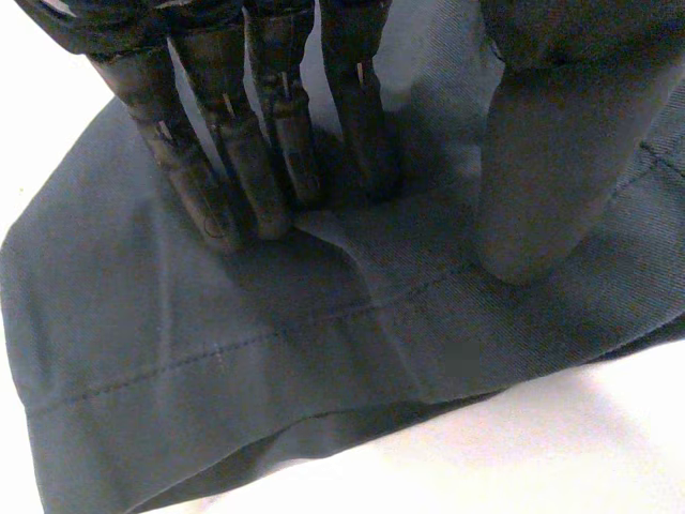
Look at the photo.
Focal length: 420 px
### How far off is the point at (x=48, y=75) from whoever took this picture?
58.5 cm

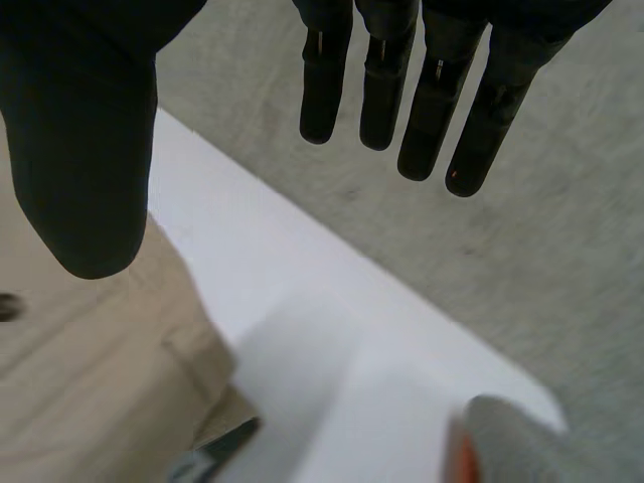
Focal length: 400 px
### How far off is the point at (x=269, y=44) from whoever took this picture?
61.9 cm

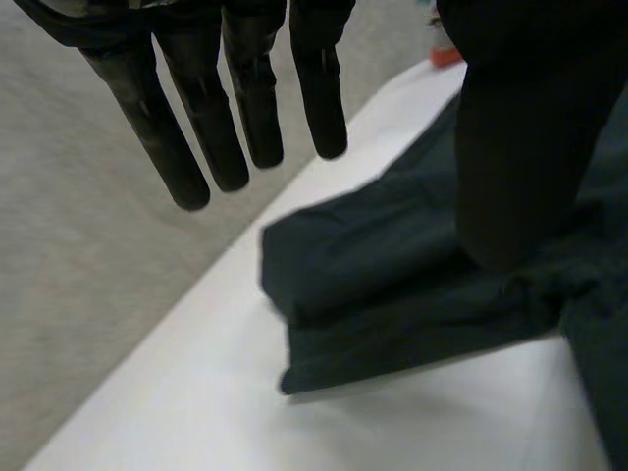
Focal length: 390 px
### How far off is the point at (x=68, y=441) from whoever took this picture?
45.3 cm

